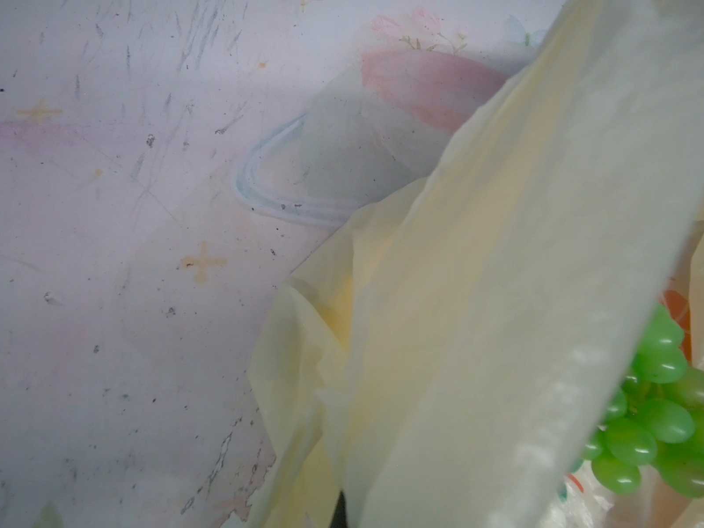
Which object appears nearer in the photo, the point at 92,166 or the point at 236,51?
the point at 92,166

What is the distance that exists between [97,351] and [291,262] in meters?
0.103

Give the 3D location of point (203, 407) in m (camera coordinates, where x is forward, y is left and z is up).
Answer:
(0.151, 0.074, -0.067)

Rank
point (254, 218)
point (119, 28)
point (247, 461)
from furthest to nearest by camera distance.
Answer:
point (119, 28) > point (254, 218) > point (247, 461)

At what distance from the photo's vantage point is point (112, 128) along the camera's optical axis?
0.193 meters

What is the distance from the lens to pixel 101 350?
0.155 metres

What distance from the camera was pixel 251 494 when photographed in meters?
0.141

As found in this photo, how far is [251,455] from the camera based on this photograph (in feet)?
0.478

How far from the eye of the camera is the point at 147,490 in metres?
0.139

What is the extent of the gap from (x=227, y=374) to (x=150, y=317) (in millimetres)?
50

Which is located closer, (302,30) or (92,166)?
(92,166)

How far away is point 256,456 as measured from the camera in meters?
0.146

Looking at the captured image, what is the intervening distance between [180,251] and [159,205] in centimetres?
3.0

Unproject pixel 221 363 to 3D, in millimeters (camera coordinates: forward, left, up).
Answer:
(157, 68, -49)

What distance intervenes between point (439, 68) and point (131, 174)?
224mm

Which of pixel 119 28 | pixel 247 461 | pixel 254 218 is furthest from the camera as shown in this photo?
pixel 119 28

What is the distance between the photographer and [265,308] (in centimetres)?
16.7

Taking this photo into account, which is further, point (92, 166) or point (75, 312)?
point (92, 166)

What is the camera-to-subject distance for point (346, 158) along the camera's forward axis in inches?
7.87

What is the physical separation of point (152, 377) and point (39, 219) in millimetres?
105

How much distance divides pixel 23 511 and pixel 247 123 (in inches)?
8.36

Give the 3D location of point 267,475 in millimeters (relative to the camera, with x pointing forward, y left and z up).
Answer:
(143, 40, -96)

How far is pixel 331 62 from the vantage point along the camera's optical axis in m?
0.223
